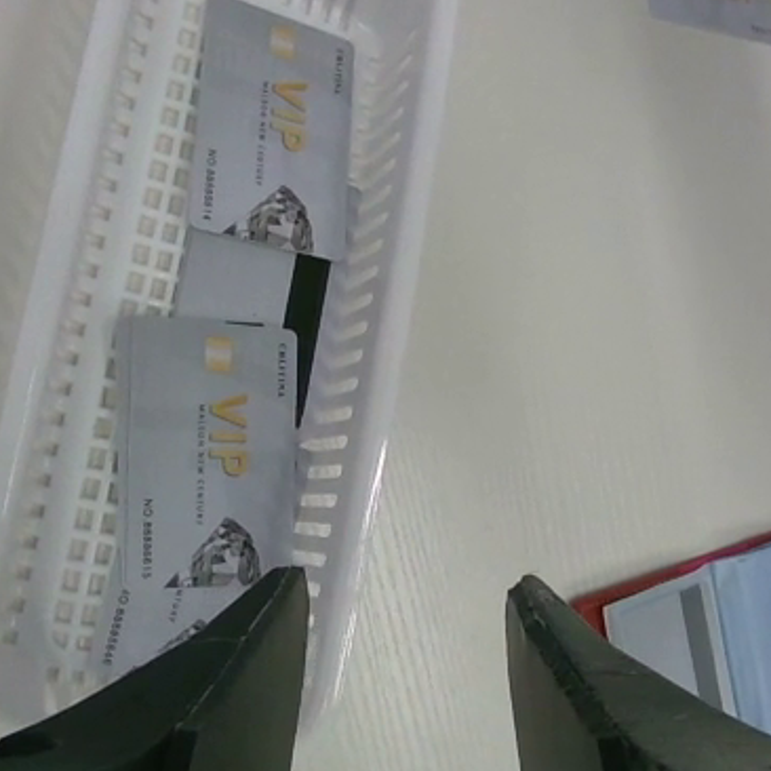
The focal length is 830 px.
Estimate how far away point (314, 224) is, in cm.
28.3
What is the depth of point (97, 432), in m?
0.26
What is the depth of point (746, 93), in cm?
38.3
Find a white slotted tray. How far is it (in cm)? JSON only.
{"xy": [112, 247], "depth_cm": 26.0}
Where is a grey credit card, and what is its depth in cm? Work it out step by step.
Location: (274, 76)
Opposite edges: (198, 120), (349, 132)
Size in the image = sqrt((349 - 198)**2 + (132 - 120)**2) = 151 px
True size ~ 5.3 cm
Distance from the camera = focal length * true size / size in the image = 830 * 5.3 / 151 = 29.1 cm
